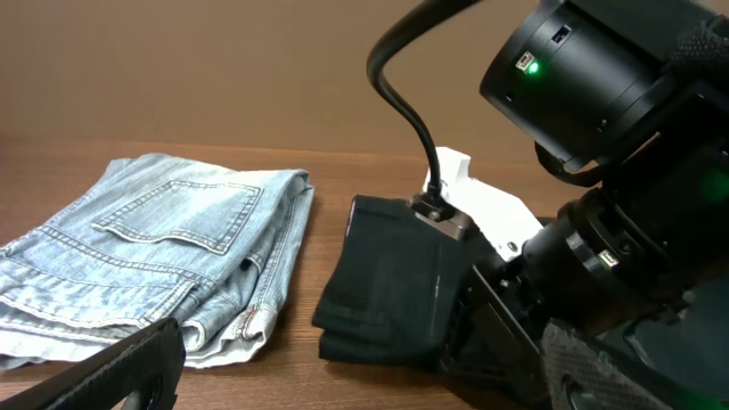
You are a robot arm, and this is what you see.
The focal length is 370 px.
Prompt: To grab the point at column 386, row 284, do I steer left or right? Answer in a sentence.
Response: I'd say right.

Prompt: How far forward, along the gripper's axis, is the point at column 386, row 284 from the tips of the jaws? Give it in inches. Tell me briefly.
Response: Approximately 7.8 inches.

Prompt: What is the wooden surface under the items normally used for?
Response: It is normally used for putting things on while working with them.

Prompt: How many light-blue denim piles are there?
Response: There is one light-blue denim pile.

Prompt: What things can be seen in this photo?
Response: There is folded light-blue denim, a folded black cloth item, a black robot arm with a cable, and parts of a dark gripper, with a wooden surface and a plain wall.

